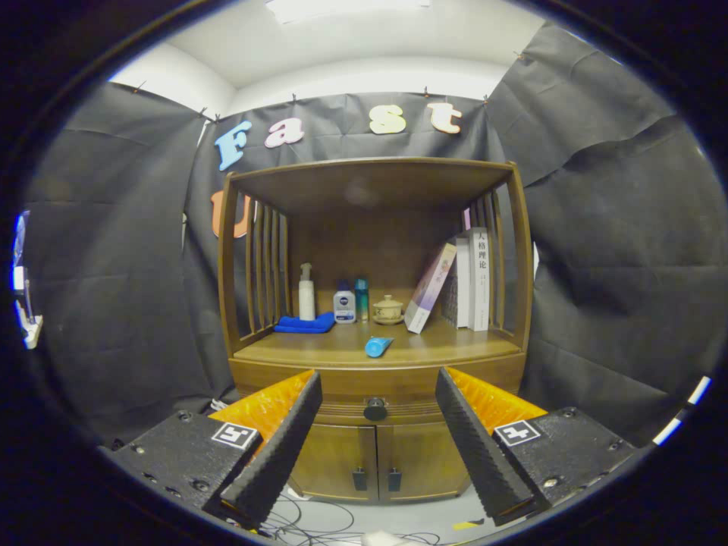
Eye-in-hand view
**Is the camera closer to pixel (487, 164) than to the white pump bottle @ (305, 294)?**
Yes

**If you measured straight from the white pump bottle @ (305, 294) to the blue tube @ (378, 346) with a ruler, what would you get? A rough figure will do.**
343 mm

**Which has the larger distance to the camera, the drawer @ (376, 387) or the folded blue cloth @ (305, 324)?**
The folded blue cloth

